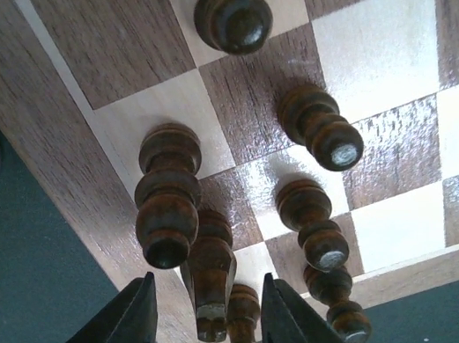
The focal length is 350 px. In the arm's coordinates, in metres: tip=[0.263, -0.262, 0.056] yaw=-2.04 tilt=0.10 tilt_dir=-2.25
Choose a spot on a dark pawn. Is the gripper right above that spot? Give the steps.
Dark pawn: pixel (311, 121)
Spot straight below the gripper: (210, 295)
Offset right in the picture: about 0.024 m
Offset up in the picture: about 0.048 m
Picture right, in the arm's axes = (cos(yaw), sin(yaw)) = (cos(-2.04), sin(-2.04)) = (-0.452, -0.892)
Picture up, in the arm's axes = (-sin(yaw), cos(yaw)) = (0.892, -0.452)
Move = offset right * picture right + offset up * picture up = 0.024 * (-0.452, -0.892) + 0.048 * (0.892, -0.452) = (0.032, -0.043) m
Target = tip + move = (0.263, -0.262) + (0.032, -0.043) = (0.295, -0.305) m
Length of the move = sqrt(0.032^2 + (-0.043)^2) = 0.054 m
Lined up (within 0.02 m)? 0.054 >= 0.02, so no
